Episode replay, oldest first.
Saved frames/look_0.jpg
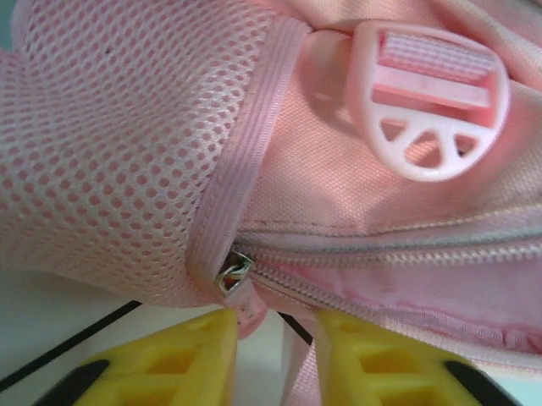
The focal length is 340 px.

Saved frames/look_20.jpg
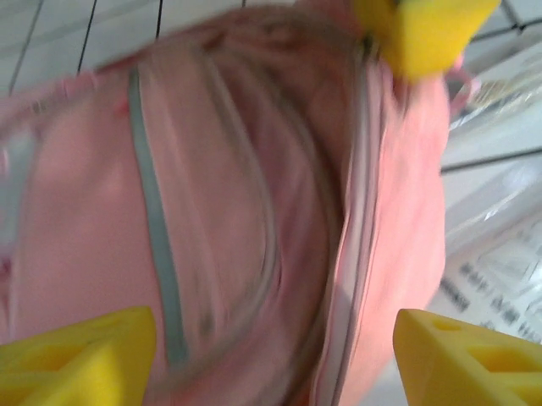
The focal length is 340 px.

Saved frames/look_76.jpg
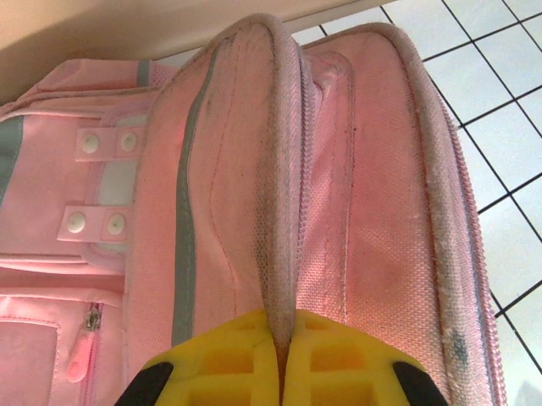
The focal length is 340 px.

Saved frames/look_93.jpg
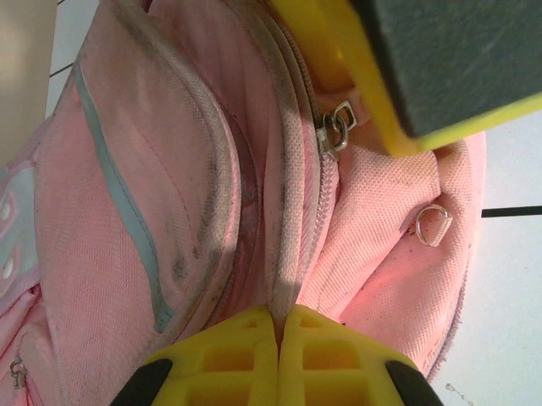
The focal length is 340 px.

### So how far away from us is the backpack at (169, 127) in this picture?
11.6 centimetres

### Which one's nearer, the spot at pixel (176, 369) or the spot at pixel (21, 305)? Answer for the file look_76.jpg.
the spot at pixel (176, 369)

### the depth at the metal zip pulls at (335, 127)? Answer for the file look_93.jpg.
9.1 centimetres

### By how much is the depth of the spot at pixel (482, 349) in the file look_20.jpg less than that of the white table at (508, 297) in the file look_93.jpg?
7.5 centimetres

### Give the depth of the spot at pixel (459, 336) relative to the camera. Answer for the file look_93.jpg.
15.4 centimetres

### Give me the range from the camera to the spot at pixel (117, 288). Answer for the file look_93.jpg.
13.6 centimetres

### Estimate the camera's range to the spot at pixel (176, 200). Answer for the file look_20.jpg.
18.1 centimetres

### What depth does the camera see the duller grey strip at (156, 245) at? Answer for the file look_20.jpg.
17.5 centimetres

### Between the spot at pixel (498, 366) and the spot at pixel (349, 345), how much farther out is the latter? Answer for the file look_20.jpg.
3.5 centimetres

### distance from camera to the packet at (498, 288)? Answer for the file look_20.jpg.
16.5 centimetres

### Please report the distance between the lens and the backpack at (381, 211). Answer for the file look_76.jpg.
10.7 centimetres

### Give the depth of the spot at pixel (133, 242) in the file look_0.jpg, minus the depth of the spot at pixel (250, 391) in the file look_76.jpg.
2.7 centimetres

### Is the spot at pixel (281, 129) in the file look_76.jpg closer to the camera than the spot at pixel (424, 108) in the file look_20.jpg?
yes

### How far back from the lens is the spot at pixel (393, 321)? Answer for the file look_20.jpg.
12.4 centimetres

